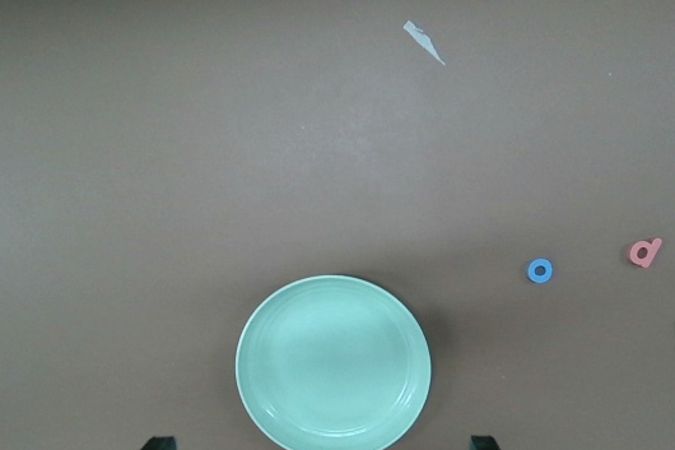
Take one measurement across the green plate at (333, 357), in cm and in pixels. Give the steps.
True size: about 19.6 cm
Opposite edges: (236, 368), (429, 368)
Size in pixels = 429 - 236 = 193 px
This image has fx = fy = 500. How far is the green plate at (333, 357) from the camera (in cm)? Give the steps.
Depth = focal length * true size / size in pixels = 500 * 19.6 / 193 = 50.8 cm
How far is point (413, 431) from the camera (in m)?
0.53
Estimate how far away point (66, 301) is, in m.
0.52
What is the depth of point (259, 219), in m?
0.51
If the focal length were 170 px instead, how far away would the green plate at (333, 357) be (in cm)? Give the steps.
Depth = focal length * true size / size in pixels = 170 * 19.6 / 193 = 17.3 cm
